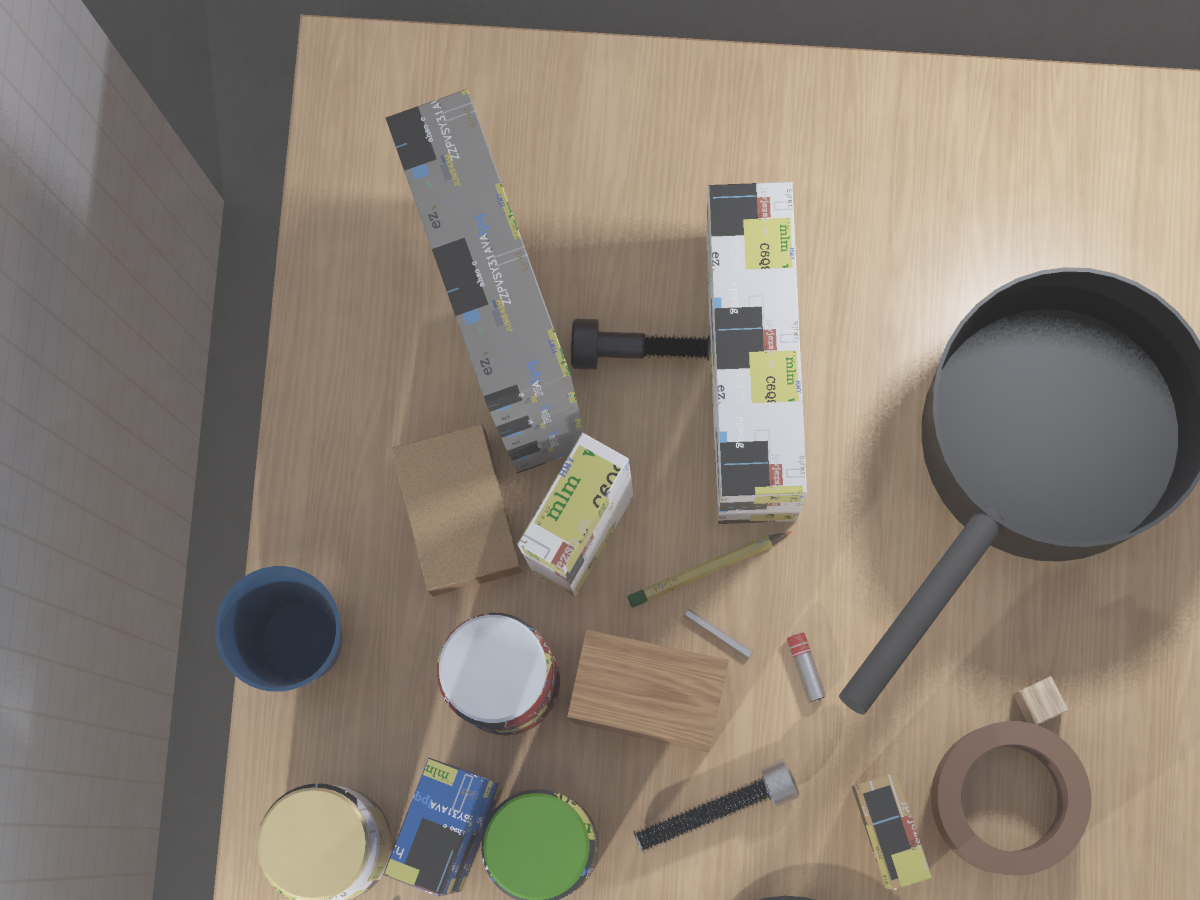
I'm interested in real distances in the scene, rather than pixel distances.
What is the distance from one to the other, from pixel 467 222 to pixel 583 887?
1.707ft

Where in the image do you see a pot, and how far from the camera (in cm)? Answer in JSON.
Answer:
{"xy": [1051, 434], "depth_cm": 181.5}

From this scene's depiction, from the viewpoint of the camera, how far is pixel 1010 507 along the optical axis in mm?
1807

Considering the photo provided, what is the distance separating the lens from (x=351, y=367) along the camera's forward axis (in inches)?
72.63

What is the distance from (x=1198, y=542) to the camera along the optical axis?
180.3 centimetres

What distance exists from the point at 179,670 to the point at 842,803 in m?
0.91

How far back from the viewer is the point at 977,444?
71.48 inches

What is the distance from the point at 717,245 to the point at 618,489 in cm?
18.4

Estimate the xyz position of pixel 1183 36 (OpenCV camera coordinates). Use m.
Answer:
(0.608, -0.431, 2.528)

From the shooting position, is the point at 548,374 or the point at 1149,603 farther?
the point at 1149,603

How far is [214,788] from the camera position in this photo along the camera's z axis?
7.994 ft

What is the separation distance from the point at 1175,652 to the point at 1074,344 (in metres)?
0.24

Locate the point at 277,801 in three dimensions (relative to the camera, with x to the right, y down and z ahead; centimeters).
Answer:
(-22.3, 24.3, 167.9)

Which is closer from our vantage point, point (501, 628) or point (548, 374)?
point (548, 374)

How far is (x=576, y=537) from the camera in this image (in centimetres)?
163.7

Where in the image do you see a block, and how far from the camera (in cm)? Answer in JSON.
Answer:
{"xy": [1040, 701], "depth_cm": 175.3}

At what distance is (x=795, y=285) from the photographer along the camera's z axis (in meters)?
1.69

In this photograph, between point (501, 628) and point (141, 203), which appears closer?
point (501, 628)

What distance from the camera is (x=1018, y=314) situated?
1.83 metres
